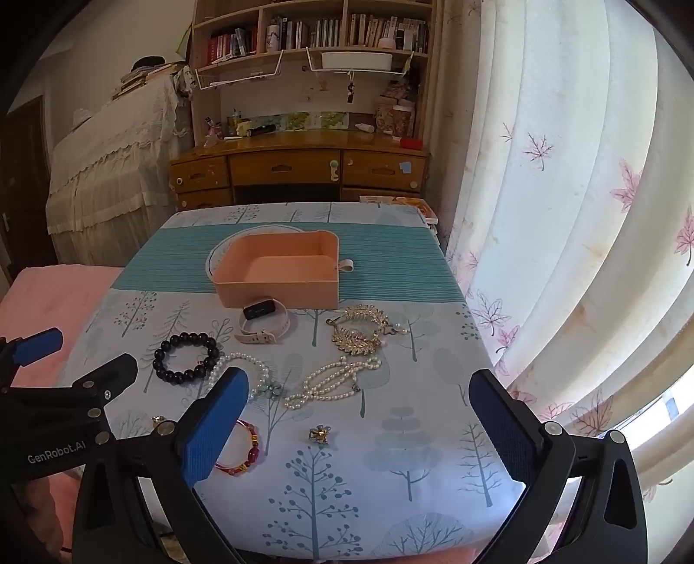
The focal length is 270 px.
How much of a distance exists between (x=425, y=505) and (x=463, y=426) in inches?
3.95

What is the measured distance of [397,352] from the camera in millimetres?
335

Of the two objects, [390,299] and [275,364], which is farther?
[390,299]

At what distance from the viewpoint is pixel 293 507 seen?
0.621ft

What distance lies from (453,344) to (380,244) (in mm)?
258

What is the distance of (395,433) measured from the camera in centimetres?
25.4

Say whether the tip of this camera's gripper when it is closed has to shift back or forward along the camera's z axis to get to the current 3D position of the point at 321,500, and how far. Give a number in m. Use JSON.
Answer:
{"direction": "forward", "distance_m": 0.068}

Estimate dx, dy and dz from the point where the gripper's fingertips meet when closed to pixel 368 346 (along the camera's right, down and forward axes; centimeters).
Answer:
(1.3, 2.6, 20.4)

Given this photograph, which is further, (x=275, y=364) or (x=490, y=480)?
(x=275, y=364)

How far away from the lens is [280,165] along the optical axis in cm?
104.6

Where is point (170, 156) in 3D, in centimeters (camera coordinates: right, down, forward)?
(-105.4, -79.2, 109.2)

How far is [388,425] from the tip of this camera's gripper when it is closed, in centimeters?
16.9

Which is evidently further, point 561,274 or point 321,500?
point 561,274

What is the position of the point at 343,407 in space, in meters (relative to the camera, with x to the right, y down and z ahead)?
(-0.014, 0.121, 0.276)

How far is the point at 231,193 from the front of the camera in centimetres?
113.0

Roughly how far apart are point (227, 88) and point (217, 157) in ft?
2.542

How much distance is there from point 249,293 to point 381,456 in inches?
10.66

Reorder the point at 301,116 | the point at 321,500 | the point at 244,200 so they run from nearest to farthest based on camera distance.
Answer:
the point at 321,500 → the point at 244,200 → the point at 301,116

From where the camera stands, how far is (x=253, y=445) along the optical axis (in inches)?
9.04

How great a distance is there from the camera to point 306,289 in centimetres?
35.7

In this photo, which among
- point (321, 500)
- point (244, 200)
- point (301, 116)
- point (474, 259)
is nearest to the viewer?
point (321, 500)

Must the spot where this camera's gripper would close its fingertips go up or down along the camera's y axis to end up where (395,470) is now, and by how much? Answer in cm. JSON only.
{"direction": "down", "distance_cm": 13.5}

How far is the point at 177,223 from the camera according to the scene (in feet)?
1.956

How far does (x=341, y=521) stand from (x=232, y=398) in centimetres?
19.2

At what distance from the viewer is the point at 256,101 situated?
1.290 metres

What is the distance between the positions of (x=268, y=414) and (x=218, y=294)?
19.9 centimetres

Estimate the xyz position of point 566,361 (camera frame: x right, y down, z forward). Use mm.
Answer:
(285, 88, 275)
